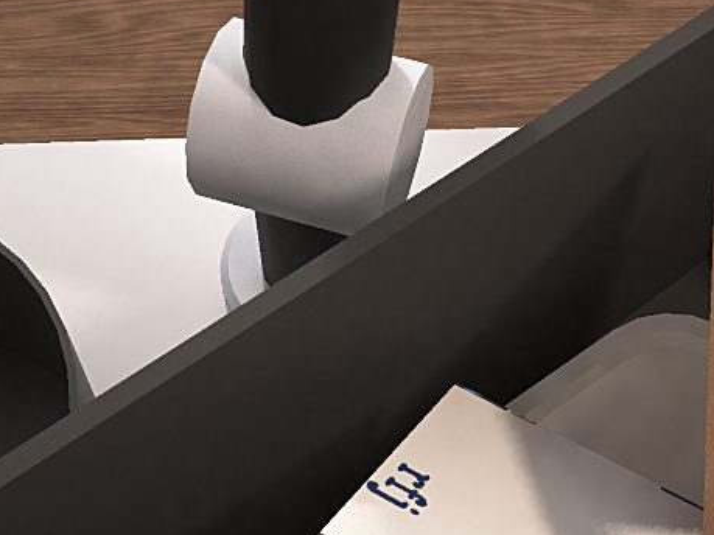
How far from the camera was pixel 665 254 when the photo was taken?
48.6 cm

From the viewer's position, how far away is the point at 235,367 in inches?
11.41

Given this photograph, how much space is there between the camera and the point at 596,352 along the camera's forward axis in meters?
0.41

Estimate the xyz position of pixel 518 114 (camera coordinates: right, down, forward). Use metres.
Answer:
(0.259, -0.245, 1.751)

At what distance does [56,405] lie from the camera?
0.50 meters

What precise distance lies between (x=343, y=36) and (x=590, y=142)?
9.0cm

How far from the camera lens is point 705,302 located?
1.742 ft

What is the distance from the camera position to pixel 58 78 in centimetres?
178.5

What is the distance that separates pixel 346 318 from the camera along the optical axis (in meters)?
0.31

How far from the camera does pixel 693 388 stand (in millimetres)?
411

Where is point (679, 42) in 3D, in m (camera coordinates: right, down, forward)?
(0.096, -0.067, 0.328)

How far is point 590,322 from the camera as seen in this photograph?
0.49 meters

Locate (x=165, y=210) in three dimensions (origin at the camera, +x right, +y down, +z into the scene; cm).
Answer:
(-9.8, -2.9, 56.1)
